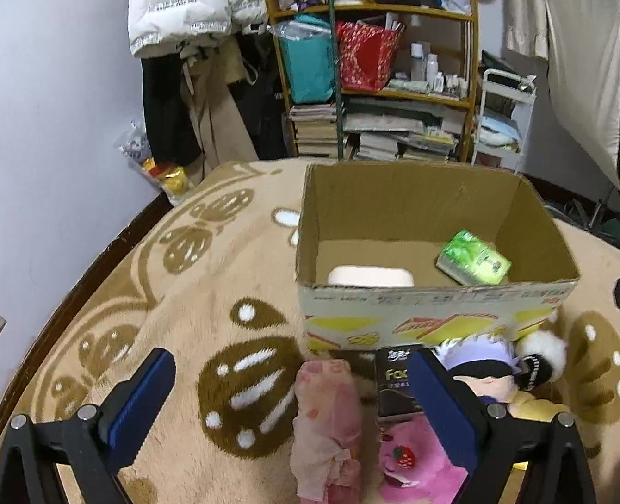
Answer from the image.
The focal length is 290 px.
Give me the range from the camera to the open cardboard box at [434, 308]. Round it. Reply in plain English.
Roughly 0.19 metres.
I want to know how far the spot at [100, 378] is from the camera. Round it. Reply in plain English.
It's about 0.24 metres away.
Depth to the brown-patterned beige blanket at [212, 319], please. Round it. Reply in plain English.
The camera is 0.29 metres from the brown-patterned beige blanket at [212, 319].
